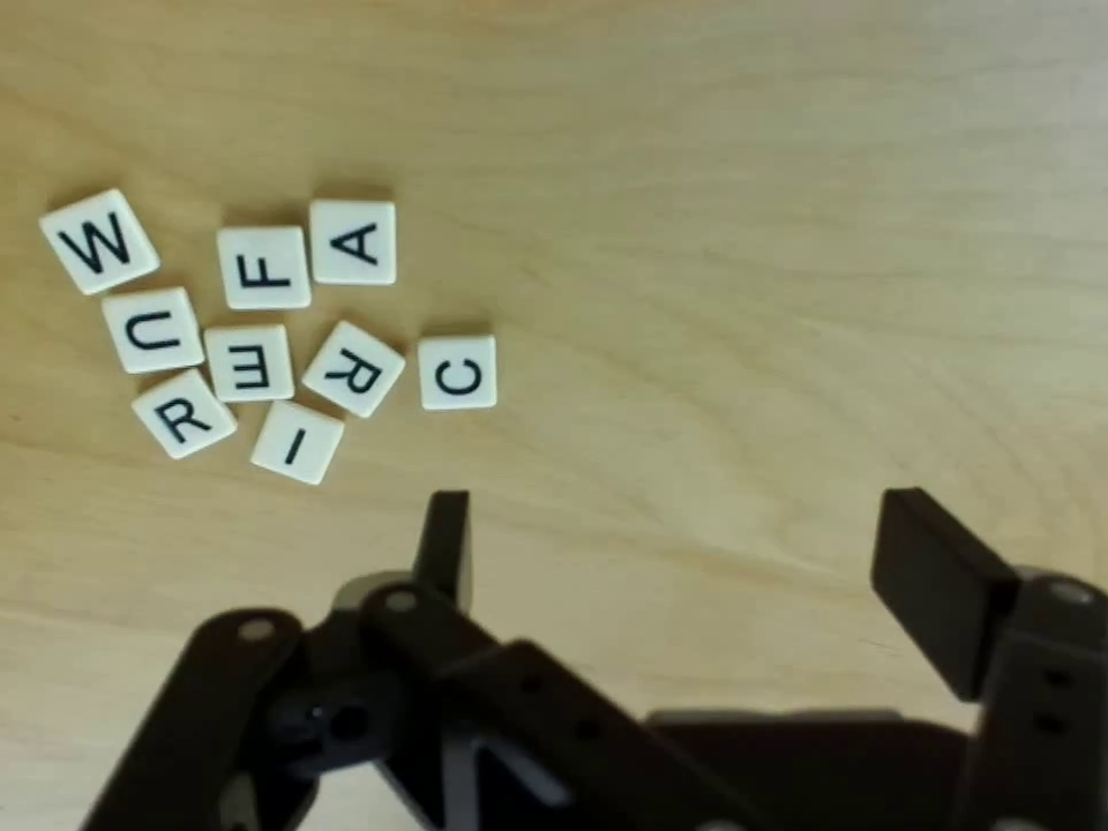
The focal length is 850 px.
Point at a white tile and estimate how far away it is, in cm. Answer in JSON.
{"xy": [92, 229], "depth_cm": 18.4}
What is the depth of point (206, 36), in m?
0.174
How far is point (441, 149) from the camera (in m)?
0.188
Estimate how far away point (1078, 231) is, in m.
0.212
